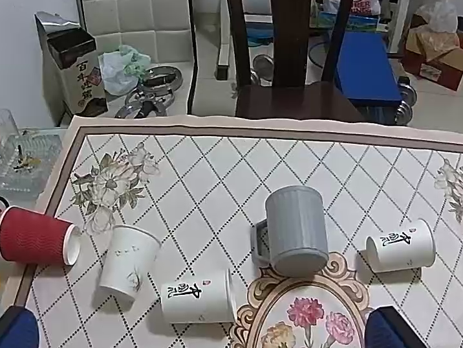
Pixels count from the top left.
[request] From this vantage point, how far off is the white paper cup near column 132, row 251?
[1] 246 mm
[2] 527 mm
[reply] 2
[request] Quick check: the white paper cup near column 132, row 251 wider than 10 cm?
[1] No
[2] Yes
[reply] 1
